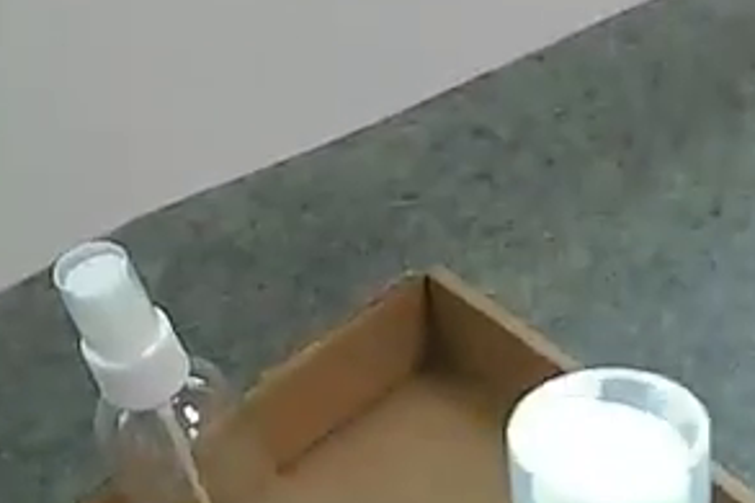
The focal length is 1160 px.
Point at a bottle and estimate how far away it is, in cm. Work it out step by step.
Location: (186, 457)
Edge pixels: (109, 462), (236, 394)
Span in pixels = √((236 - 109)² + (462 - 394)²) = 144 px
Physical span ≈ 3.8 cm
Distance = focal length × physical span / span in pixels = 1160 × 3.8 / 144 = 30.6 cm
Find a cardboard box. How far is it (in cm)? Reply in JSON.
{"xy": [380, 419], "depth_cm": 41.5}
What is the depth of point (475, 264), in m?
0.464
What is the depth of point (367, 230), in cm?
48.1
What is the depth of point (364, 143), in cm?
51.8
